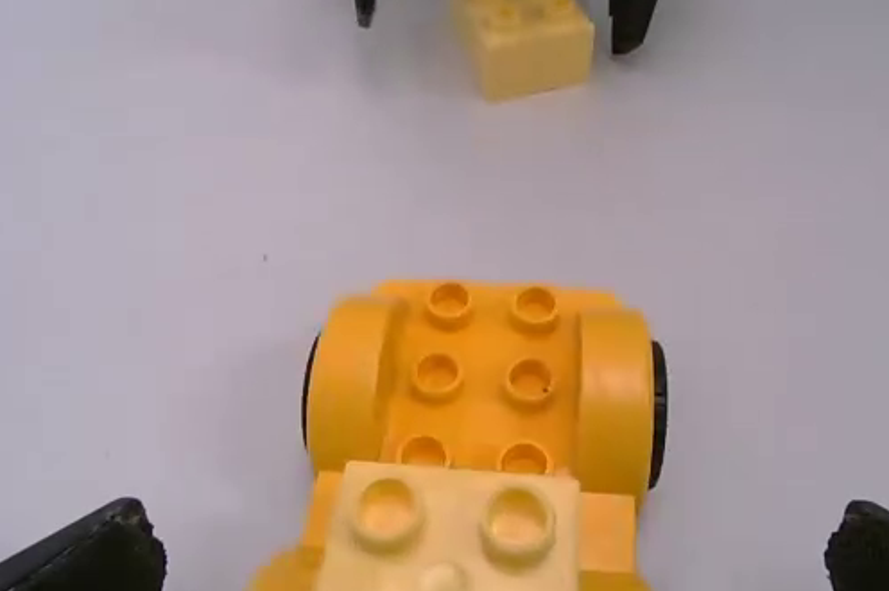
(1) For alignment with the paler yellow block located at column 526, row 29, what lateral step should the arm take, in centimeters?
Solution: right 1.0 centimeters
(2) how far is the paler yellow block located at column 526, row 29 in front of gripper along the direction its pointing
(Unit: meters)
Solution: 0.137 meters
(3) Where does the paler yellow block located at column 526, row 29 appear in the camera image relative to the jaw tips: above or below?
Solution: above
